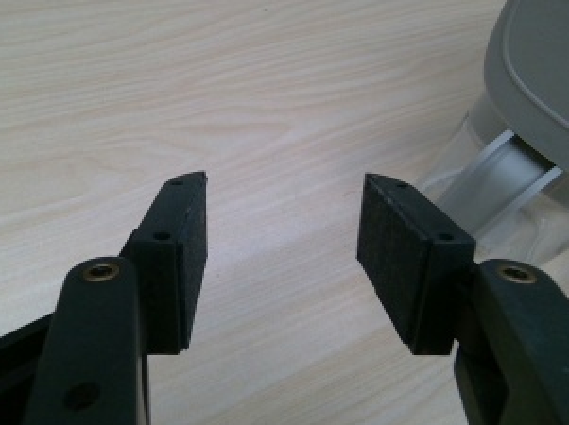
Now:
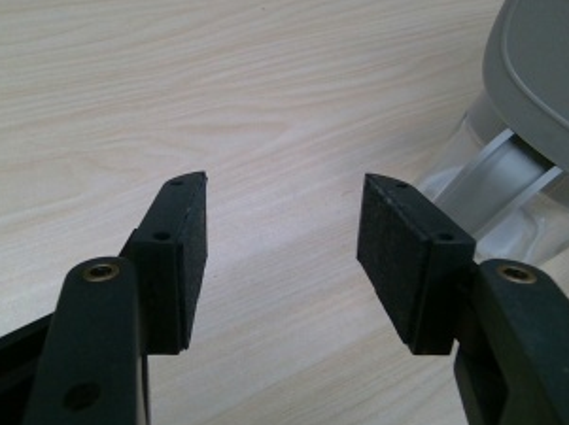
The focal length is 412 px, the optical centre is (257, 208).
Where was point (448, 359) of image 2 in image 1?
[449, 359]
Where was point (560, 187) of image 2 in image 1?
[560, 188]
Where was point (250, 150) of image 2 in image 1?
[252, 150]
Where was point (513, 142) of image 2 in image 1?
[513, 143]
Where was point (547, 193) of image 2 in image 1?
[547, 193]
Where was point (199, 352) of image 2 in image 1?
[200, 351]
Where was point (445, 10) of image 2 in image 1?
[446, 11]
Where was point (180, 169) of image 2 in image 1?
[182, 169]
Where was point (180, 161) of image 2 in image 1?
[182, 161]
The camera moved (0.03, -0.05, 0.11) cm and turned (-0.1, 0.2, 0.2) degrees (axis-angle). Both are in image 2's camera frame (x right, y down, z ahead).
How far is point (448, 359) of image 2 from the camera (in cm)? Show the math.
Same point in image 1: (449, 359)
Lens distortion: small
Corrected for the turn = (449, 359) rotated by (0.1, -0.2, -0.2) degrees = (448, 357)
Disparity in y = 357 − 359 = -2 px, too small to triangulate
Depth by eye ≈ 18.7 cm
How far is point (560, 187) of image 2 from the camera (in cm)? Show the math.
Same point in image 1: (560, 188)
Lens distortion: small
Corrected for the turn = (560, 188) rotated by (0.1, -0.2, -0.2) degrees = (558, 186)
Disparity in x = 558 − 560 = -2 px, too small to triangulate
Depth by eye ≈ 14.7 cm
